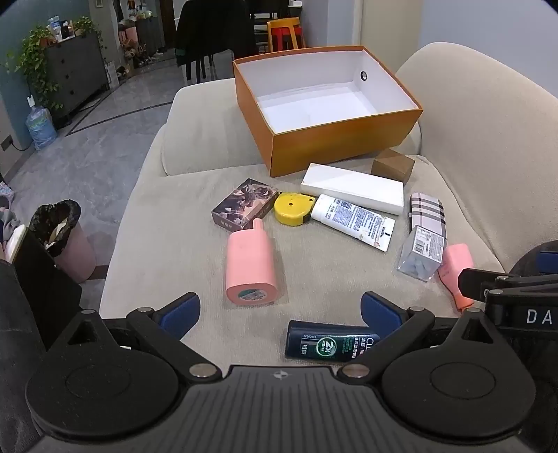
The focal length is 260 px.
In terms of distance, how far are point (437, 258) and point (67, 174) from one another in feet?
5.77

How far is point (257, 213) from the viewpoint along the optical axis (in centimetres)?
32.9

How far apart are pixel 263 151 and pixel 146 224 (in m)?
0.22

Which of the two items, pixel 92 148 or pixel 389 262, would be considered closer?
pixel 389 262

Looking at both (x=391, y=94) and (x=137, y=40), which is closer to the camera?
(x=391, y=94)

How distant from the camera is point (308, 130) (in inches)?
12.97

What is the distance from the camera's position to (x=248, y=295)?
0.25m

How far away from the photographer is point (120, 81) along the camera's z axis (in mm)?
2606

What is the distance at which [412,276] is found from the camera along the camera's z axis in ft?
0.94

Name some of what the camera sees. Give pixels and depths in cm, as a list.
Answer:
- white tube [354,221]: 31.8 cm
- black liner [61,235]: 53.2 cm
- dark bottle [327,342]: 21.8 cm
- yellow tape measure [292,208]: 33.7 cm
- pink bottle [249,268]: 24.6 cm
- patterned card box [243,206]: 33.6 cm

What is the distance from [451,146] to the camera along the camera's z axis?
41.6 cm

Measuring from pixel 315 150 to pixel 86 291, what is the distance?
32.73 inches

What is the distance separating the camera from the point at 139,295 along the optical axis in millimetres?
280

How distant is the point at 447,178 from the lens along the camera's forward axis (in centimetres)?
43.3

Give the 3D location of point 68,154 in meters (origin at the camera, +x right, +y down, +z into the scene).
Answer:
(-1.529, -0.553, 1.324)

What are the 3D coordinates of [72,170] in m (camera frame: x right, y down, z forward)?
(-1.277, -0.370, 1.163)

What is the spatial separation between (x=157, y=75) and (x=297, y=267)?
10.712 ft

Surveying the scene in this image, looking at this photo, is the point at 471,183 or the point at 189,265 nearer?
the point at 189,265
